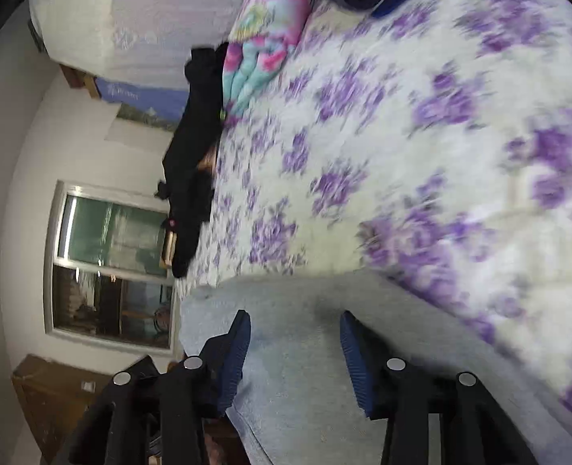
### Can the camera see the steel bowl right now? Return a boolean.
False

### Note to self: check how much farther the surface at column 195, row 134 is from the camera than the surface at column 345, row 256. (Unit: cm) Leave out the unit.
51.6

